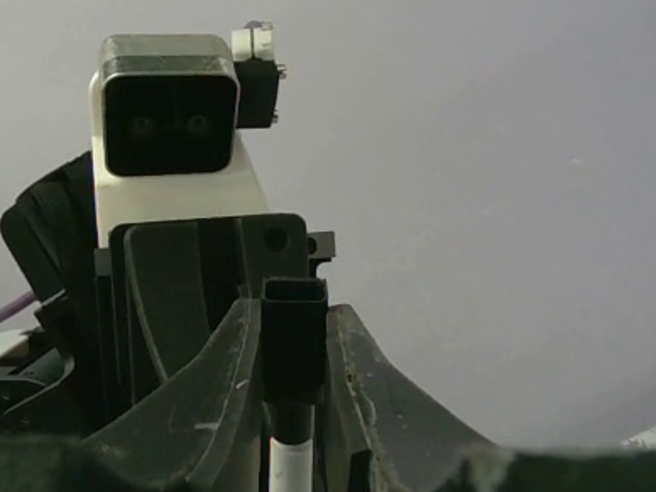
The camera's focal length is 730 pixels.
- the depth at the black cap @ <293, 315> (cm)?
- 13.6 cm.
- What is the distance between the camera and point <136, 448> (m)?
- 0.076 m.
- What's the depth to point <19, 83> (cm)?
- 70.1 cm.
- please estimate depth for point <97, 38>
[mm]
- 703 mm.
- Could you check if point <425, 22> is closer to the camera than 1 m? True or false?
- True.
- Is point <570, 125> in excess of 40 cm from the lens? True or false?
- True.
